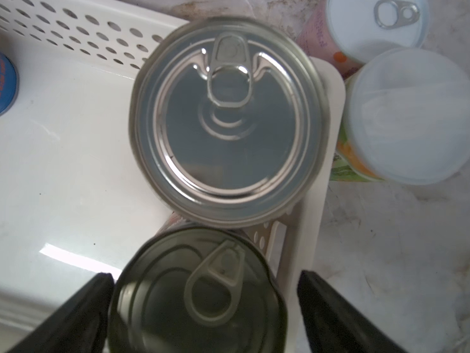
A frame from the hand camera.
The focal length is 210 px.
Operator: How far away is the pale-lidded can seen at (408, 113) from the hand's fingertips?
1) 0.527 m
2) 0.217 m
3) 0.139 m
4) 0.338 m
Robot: 3
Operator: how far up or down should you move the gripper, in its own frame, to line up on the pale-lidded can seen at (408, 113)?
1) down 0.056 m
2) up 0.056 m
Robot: 2
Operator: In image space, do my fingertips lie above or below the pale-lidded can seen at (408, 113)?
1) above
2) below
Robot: 2
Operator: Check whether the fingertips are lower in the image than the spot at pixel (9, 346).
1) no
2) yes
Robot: 1
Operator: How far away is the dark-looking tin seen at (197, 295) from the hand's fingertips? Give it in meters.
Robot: 0.009 m
